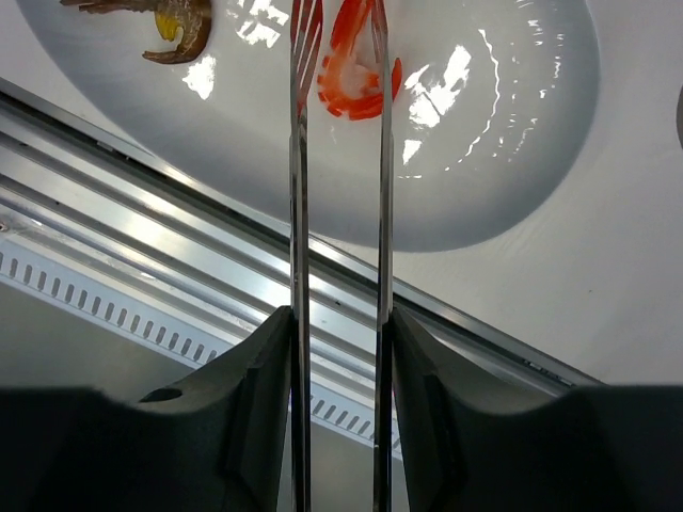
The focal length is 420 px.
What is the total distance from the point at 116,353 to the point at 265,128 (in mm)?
229

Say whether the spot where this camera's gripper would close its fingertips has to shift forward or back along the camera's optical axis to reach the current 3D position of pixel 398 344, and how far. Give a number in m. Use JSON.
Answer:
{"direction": "back", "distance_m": 0.027}

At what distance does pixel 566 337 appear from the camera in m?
0.315

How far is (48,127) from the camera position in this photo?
275 mm

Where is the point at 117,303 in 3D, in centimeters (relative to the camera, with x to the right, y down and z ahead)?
(-17.7, 3.3, 32.2)

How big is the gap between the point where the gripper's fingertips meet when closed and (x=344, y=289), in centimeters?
16.1

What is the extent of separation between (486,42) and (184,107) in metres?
0.177

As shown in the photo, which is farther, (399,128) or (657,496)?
(399,128)

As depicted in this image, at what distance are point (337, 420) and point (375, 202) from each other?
7.93 inches

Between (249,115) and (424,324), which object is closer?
(249,115)

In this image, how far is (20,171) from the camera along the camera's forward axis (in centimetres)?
28.3

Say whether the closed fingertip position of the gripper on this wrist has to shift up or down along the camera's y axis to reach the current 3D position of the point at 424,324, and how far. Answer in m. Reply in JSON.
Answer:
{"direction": "down", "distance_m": 0.030}

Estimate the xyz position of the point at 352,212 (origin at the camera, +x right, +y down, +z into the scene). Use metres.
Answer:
(0.004, -0.030, 0.260)

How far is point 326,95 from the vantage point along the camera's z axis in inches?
9.43

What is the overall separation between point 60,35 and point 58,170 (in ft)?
0.315

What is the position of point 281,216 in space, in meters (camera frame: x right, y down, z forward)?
(-0.038, -0.027, 0.249)

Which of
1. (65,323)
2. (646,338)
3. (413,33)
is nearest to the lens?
(413,33)

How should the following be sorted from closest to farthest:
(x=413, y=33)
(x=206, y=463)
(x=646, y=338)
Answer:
(x=206, y=463)
(x=413, y=33)
(x=646, y=338)

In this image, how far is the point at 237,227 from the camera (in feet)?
0.993

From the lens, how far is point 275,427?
0.354 feet

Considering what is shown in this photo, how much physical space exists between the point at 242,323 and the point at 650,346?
312mm

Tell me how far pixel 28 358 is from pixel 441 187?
1.195 ft

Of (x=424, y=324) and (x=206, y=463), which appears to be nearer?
(x=206, y=463)

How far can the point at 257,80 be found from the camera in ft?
0.803

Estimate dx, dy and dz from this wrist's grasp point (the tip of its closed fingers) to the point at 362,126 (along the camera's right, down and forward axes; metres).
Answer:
(0.012, -0.101, 0.104)

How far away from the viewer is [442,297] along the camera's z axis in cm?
30.6

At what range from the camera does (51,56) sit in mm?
219
